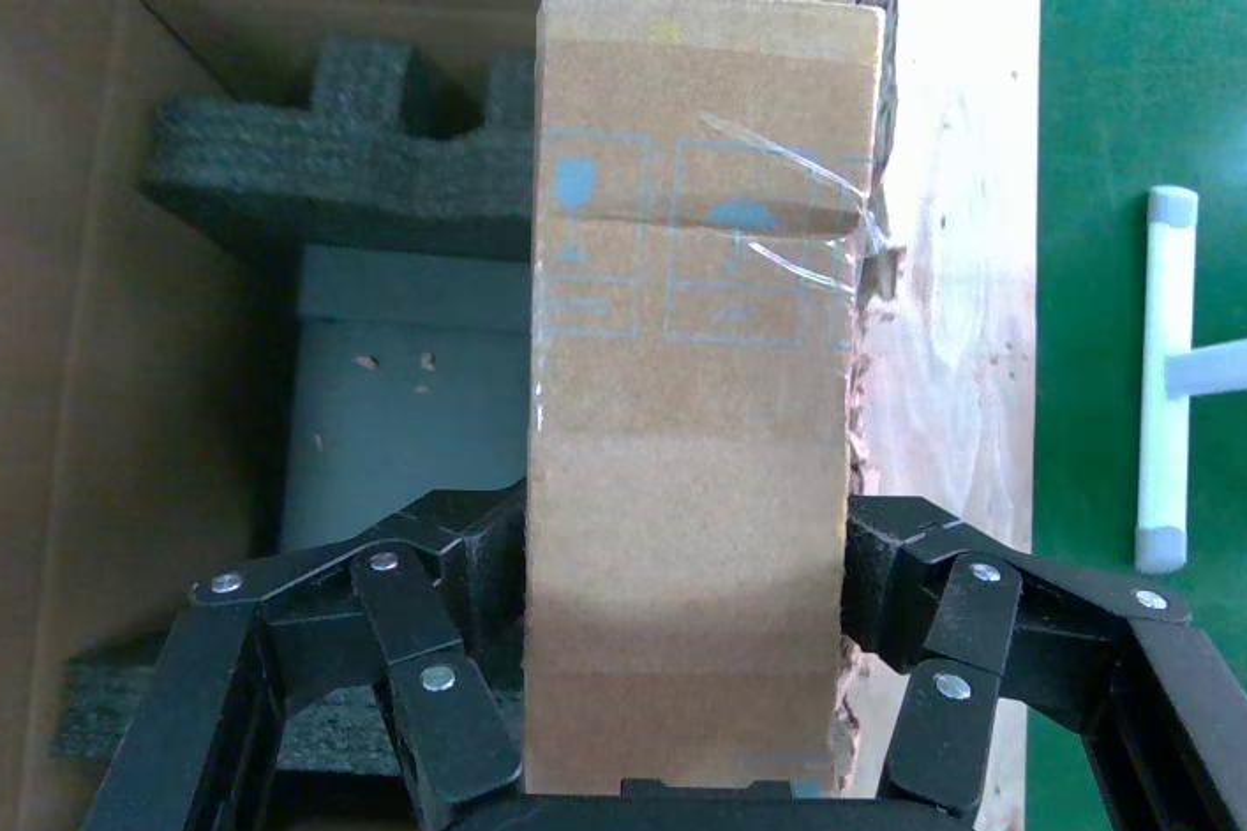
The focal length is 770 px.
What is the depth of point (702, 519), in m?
0.12
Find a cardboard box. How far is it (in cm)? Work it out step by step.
Location: (709, 96)
Endpoints: (532, 392), (844, 401)
Span in the image = sqrt((844 - 532)^2 + (401 - 392)^2) = 312 px
True span: about 4.9 cm
Depth = focal length * true span / span in the image = 770 * 4.9 / 312 = 12.1 cm
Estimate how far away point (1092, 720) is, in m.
0.10
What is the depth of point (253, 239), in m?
0.40
